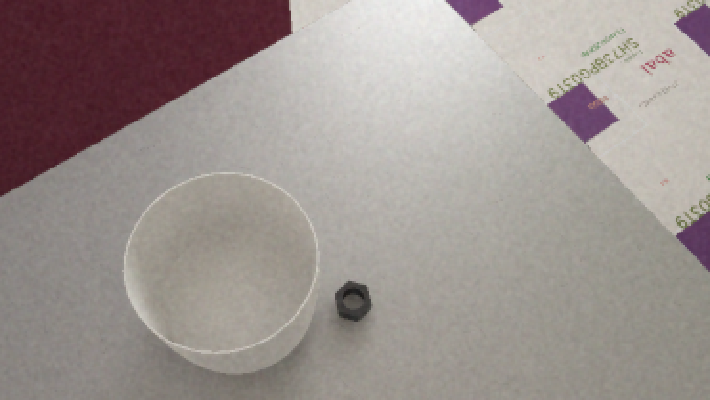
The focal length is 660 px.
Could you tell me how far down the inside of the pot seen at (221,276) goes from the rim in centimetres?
8.1
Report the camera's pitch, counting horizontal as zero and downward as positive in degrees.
63
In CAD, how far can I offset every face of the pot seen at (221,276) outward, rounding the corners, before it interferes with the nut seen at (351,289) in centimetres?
1.4
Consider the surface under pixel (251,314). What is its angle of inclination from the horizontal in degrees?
0
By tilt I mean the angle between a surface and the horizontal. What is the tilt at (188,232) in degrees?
84
